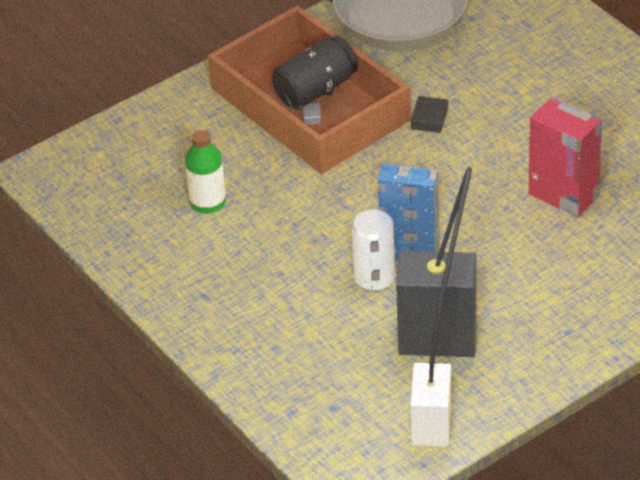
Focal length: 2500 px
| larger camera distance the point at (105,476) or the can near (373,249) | The point at (105,476). |
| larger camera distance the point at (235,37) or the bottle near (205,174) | The point at (235,37). |
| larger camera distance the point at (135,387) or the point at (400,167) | The point at (135,387). |
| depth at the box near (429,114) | 4.25 meters. |
